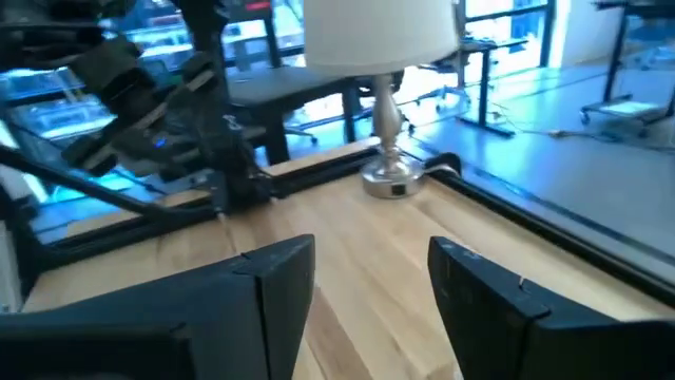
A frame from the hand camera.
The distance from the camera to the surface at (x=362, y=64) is 0.49 meters.
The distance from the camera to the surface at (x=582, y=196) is 2.02 meters.
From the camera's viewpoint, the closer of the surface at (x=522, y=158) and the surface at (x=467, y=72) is the surface at (x=522, y=158).
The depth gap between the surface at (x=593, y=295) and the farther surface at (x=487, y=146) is 2.44 meters.
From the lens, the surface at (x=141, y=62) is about 0.35 meters away.
